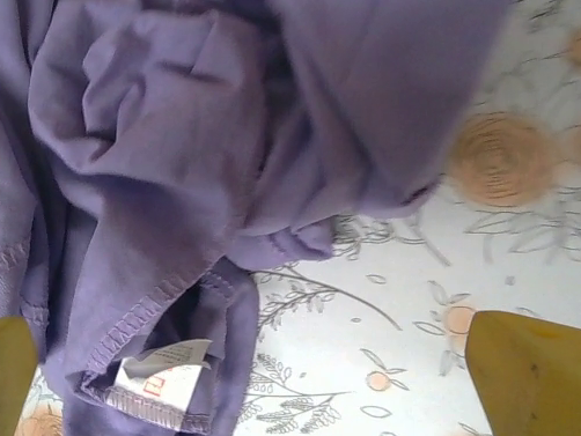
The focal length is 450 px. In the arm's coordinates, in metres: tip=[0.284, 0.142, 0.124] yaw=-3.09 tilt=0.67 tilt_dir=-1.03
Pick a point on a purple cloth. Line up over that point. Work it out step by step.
Purple cloth: at (138, 109)
Where the gripper would land: (336, 278)
Offset right in the picture ≈ -0.059 m
Offset up in the picture ≈ 0.066 m
Picture right, in the arm's axes = (cos(yaw), sin(yaw)) = (cos(-3.09), sin(-3.09)) = (-0.999, -0.052)
Picture up, in the arm's axes = (-sin(yaw), cos(yaw)) = (0.052, -0.999)
Move = offset right × picture right + offset up × picture up = -0.059 × (-0.999, -0.052) + 0.066 × (0.052, -0.999) = (0.062, -0.063) m
Target = tip + move = (0.284, 0.142) + (0.062, -0.063) = (0.346, 0.079) m
Distance to move = √(0.062² + (-0.063)²) = 0.088 m
Already lined up (within 0.02 m)? 0.088 ≥ 0.02, so no
